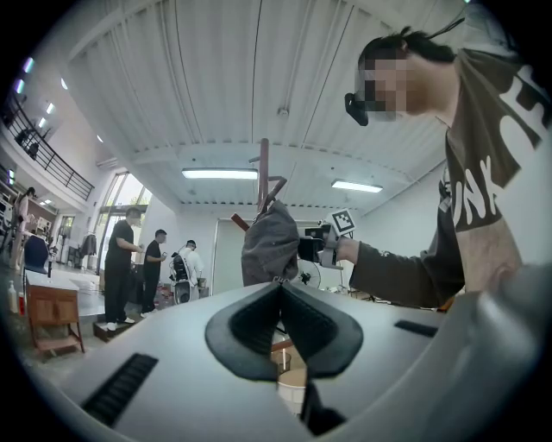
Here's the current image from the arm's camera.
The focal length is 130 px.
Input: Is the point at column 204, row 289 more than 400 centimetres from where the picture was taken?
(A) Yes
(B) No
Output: B
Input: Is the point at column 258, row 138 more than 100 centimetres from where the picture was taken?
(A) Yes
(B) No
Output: A
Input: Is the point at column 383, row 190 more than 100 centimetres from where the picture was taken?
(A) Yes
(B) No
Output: A
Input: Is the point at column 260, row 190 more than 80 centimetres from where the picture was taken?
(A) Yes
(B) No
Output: B
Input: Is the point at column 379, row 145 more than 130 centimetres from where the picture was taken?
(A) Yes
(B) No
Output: A
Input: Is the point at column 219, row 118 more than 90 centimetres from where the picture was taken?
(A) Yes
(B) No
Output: A
